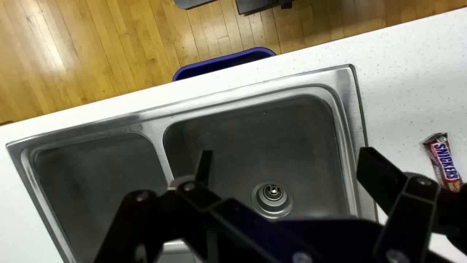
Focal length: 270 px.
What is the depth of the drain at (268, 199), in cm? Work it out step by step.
Real size: about 10.9 cm
Endpoints: (251, 199), (292, 199)
Apparent size = 292 - 251 = 41 px
Depth = focal length * real size / apparent size = 270 * 10.9 / 41 = 71.8 cm
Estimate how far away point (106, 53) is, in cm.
143.8
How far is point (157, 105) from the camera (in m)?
0.553
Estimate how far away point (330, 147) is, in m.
0.613
